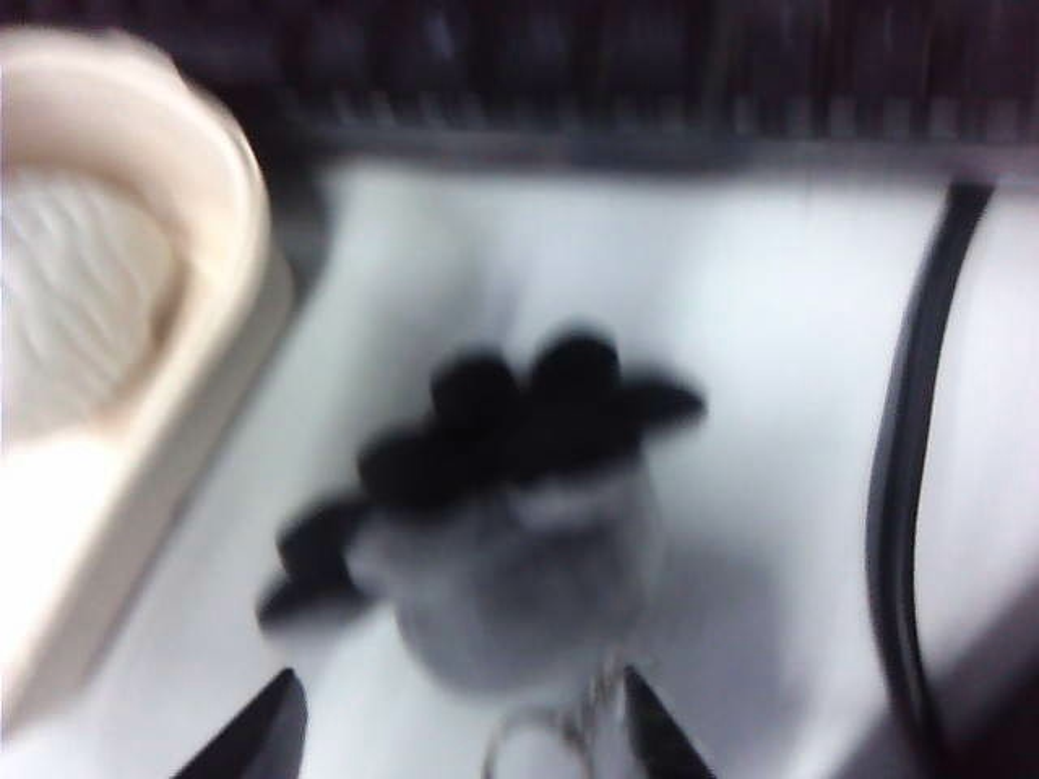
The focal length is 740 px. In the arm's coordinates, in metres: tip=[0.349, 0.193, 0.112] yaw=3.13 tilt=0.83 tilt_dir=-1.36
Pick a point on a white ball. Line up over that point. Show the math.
White ball: pixel (88, 260)
Spot straight below the gripper: (571, 633)
Error right in the picture ≈ -0.108 m
Error up in the picture ≈ 0.082 m
Picture right, in the arm's axes = (cos(yaw), sin(yaw)) = (cos(3.13), sin(3.13)) = (-1.000, 0.012)
Picture up, in the arm's axes = (-sin(yaw), cos(yaw)) = (-0.012, -1.000)
Move = error right * picture right + error up * picture up = -0.108 * (-1.000, 0.012) + 0.082 * (-0.012, -1.000) = (0.107, -0.083) m
New position = tip + move = (0.349, 0.193) + (0.107, -0.083) = (0.456, 0.110) m
Distance to move = sqrt(0.107^2 + (-0.083)^2) = 0.135 m
Lined up before the move (within 0.02 m)? 0.135 >= 0.02, so no
